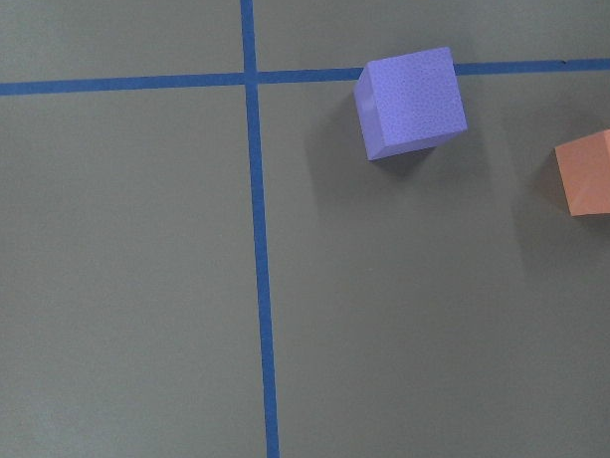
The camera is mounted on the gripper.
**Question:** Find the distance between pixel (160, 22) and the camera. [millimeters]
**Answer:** approximately 375 mm

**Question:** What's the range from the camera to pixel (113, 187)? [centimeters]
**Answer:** approximately 37.0 cm

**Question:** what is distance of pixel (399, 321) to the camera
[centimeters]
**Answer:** approximately 38.2 cm

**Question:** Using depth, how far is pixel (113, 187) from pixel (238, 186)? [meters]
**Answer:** approximately 0.099 m

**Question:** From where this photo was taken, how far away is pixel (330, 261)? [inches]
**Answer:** approximately 14.9 in

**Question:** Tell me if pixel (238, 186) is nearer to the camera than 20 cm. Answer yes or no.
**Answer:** no

